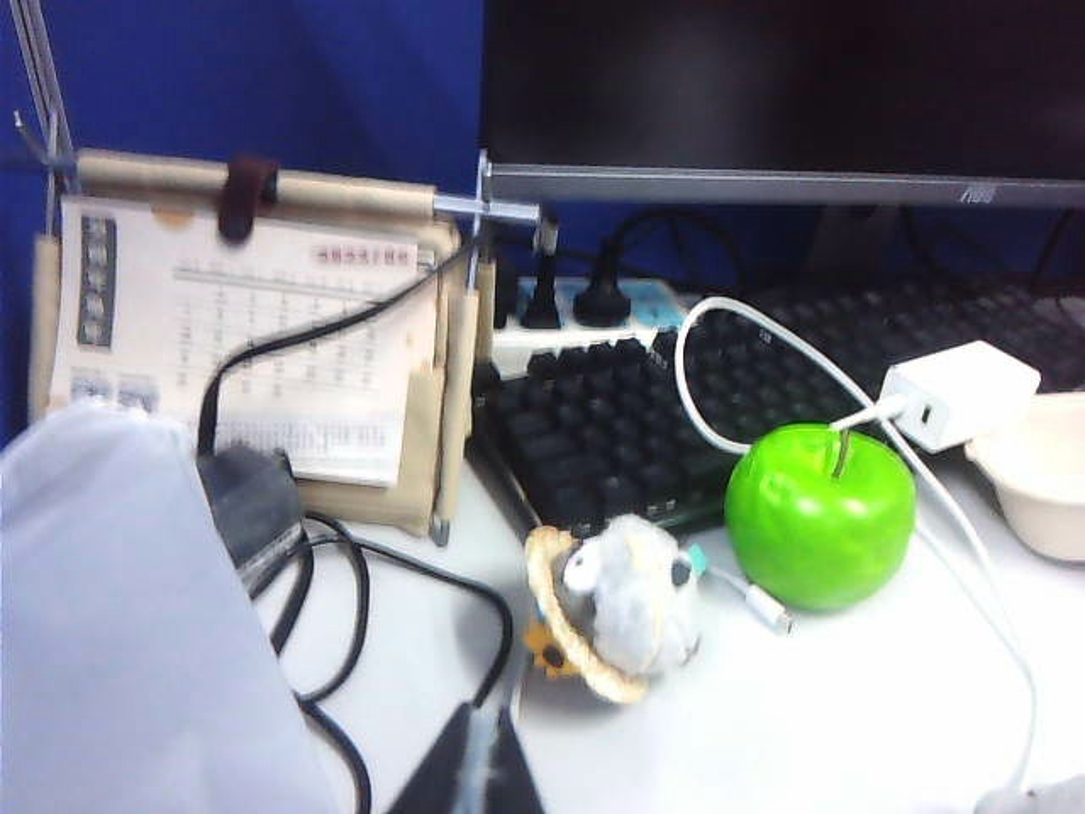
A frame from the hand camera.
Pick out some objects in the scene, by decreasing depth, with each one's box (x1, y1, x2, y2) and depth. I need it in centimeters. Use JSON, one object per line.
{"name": "white power strip", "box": [492, 278, 687, 375], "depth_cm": 54.9}
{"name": "black plug", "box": [573, 239, 631, 327], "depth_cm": 50.8}
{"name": "black plug", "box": [520, 217, 561, 329], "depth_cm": 49.8}
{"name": "black plug", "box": [493, 263, 519, 329], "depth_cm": 48.2}
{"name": "beige bowl", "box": [965, 393, 1085, 561], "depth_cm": 44.6}
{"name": "computer monitor", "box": [481, 0, 1085, 207], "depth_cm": 43.8}
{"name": "white charger", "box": [832, 341, 1041, 453], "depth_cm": 40.2}
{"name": "black keyboard", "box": [471, 283, 1085, 536], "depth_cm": 39.4}
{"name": "desk calendar", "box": [51, 198, 436, 485], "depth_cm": 35.1}
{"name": "white usb cable", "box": [707, 565, 793, 634], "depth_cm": 34.8}
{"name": "black plug", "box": [197, 444, 303, 588], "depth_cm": 32.2}
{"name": "green apple", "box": [724, 424, 915, 610], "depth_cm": 32.0}
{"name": "small plush toy", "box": [527, 516, 704, 702], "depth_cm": 27.2}
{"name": "white cloth", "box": [0, 404, 334, 814], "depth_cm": 24.0}

